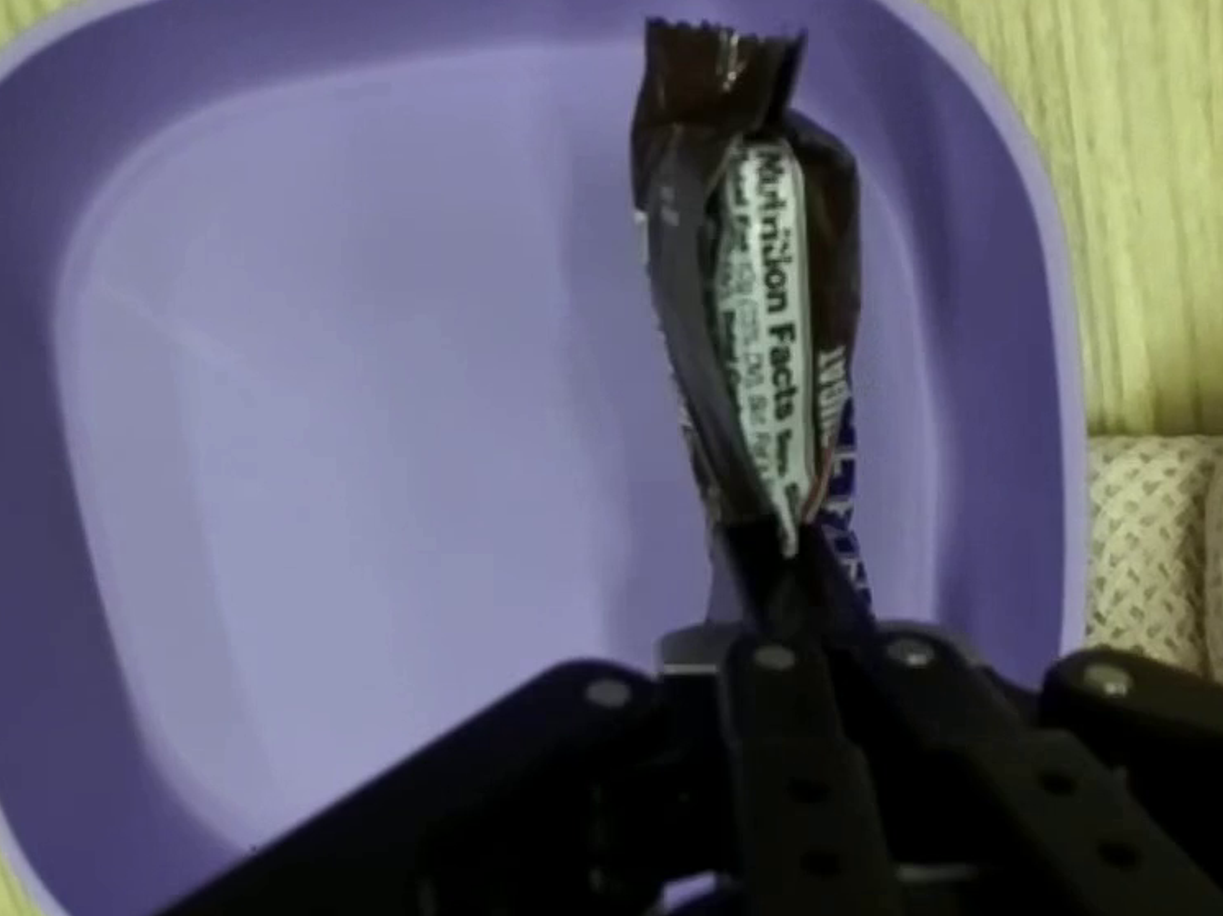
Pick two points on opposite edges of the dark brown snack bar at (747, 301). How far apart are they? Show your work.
Physical span ≈ 6.2 cm
Endpoints: (741, 33), (752, 518)
Span in the image = √((752 - 741)² + (518 - 33)²) = 485 px
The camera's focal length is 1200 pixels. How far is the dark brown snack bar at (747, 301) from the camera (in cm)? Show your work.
Distance = focal length × physical span / span in the image = 1200 × 6.2 / 485 = 15.3 cm
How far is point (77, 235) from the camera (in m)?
0.205
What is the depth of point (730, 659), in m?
0.123
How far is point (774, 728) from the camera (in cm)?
10.6
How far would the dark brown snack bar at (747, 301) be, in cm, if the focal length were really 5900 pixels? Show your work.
Distance = focal length × physical span / span in the image = 5900 × 6.2 / 485 = 75.4 cm
